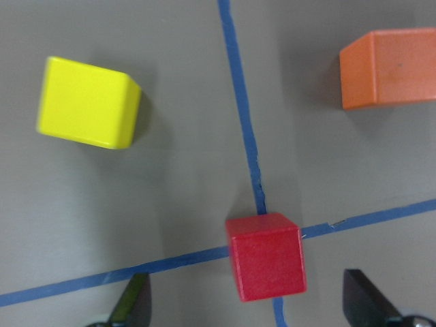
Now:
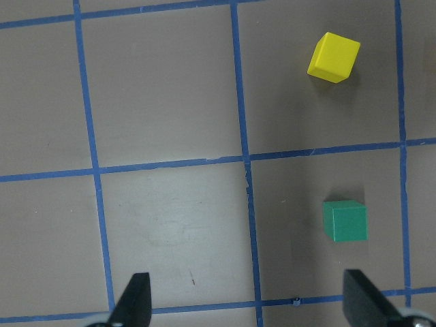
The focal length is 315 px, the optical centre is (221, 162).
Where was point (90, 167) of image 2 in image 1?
out of view
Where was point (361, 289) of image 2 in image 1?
on the gripper
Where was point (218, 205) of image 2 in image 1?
out of view
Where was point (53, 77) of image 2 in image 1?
out of view
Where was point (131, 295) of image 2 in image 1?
on the gripper
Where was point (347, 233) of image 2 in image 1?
out of view
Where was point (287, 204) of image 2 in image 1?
out of view
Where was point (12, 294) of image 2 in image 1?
out of view
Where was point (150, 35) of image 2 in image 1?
out of view
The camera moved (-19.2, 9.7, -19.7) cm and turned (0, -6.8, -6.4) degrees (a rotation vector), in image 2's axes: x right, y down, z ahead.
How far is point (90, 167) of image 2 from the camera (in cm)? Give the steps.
Match in image 1: out of view, so can't triangulate
Depth: about 50.1 cm
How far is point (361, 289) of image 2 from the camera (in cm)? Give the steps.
Match in image 1: it moves with the camera, so can't triangulate
Depth: about 12.6 cm
